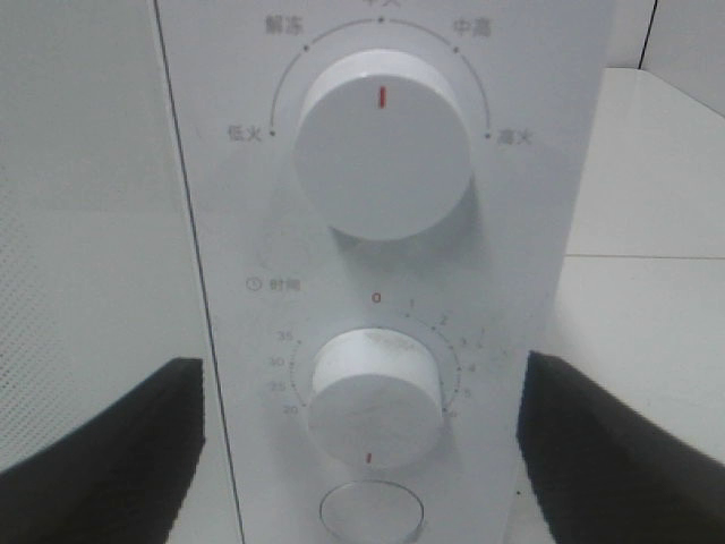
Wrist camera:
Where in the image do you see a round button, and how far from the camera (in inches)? 373,512, 7.6 inches
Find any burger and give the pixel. This photo doesn't show any burger.
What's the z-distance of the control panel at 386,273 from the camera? 5.7 inches
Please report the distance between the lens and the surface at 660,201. 20.5 inches
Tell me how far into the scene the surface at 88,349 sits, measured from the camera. 6.4 inches
